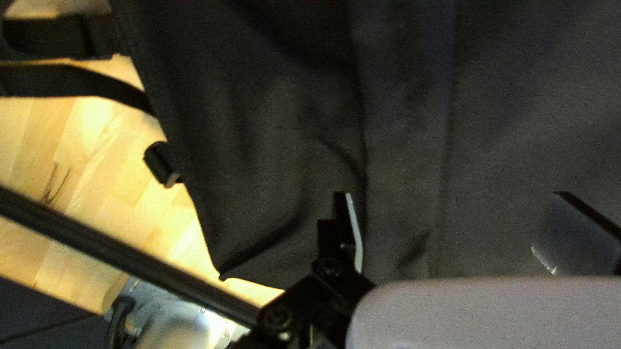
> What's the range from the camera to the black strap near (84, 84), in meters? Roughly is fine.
Somewhere near 0.28 meters.
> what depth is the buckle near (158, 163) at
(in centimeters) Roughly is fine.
That's 28 centimeters.
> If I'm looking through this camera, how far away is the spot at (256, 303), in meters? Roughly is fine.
Its depth is about 0.44 meters.
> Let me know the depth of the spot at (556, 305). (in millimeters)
74 millimeters.
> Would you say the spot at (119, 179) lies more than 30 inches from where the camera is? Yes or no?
No.
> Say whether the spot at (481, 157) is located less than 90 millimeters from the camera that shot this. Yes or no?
No.
